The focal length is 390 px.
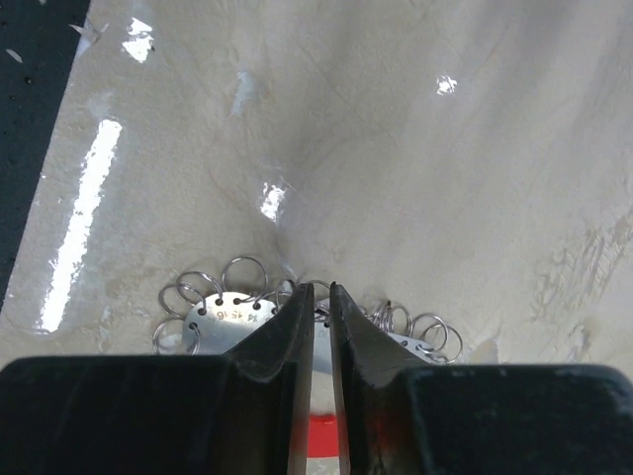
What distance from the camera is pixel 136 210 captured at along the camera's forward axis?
18.0 cm

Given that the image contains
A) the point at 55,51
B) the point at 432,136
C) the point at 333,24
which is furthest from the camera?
the point at 432,136

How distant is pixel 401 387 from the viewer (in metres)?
0.041

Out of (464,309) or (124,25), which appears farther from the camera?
(464,309)

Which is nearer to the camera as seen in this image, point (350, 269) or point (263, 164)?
point (263, 164)

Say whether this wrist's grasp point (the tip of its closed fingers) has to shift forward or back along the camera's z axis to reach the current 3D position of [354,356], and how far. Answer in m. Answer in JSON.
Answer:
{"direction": "back", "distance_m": 0.071}

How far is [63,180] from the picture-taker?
0.554ft

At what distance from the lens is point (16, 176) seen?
164mm

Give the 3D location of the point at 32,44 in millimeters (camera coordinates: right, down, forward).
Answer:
(-119, -81, 156)

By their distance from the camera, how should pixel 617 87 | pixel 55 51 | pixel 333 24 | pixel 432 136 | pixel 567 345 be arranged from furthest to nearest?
pixel 567 345 → pixel 617 87 → pixel 432 136 → pixel 333 24 → pixel 55 51

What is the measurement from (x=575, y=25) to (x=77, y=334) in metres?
0.317

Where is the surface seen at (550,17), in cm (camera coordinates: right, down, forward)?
(12.9, -12.9, 21.9)

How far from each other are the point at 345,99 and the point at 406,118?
0.117ft

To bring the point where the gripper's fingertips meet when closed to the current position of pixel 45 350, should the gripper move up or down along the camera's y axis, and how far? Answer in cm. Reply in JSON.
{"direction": "down", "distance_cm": 3.3}

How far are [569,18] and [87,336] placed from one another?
12.27 inches

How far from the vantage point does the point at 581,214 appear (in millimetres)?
255

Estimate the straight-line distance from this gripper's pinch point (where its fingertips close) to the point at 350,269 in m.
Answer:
0.069

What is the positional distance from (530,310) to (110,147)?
0.869 ft

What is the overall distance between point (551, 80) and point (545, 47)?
0.019m

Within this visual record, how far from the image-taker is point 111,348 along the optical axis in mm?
189

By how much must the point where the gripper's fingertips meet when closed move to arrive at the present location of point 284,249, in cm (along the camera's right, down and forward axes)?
(-1.9, -1.5, 5.4)

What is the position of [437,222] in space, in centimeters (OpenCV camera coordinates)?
(6.6, -1.2, 22.5)

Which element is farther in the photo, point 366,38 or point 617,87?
point 617,87

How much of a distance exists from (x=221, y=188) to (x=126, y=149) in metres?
0.044

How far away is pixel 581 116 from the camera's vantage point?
239 millimetres

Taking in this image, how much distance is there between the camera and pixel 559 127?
0.774 ft

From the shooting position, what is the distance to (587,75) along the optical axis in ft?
0.768
